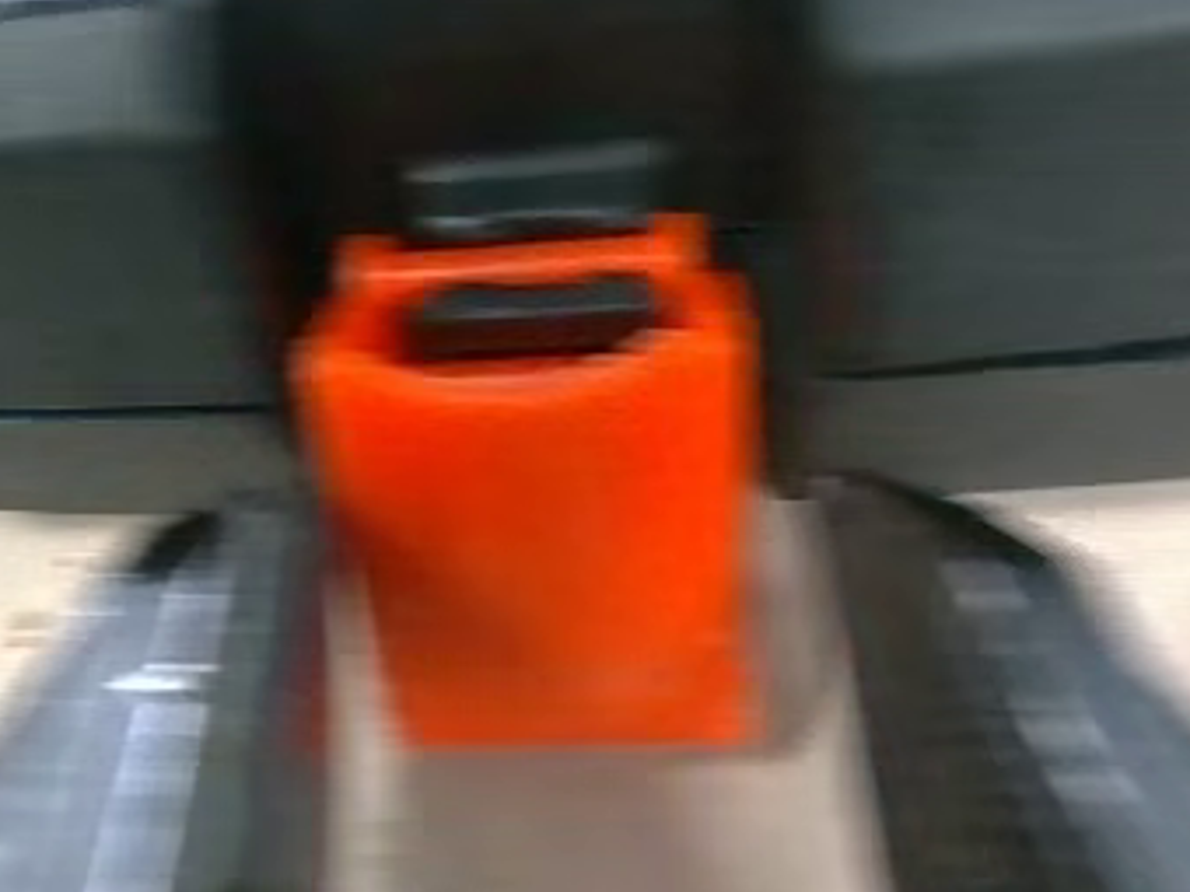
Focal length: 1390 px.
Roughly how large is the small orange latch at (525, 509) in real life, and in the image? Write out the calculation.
Actual size ≈ 3.5 cm
Edge pixels: (525, 246), (525, 743)
Apparent size = 743 - 246 = 497 px
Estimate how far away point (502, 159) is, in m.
0.092
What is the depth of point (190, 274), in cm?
9.4
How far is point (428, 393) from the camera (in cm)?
8.0
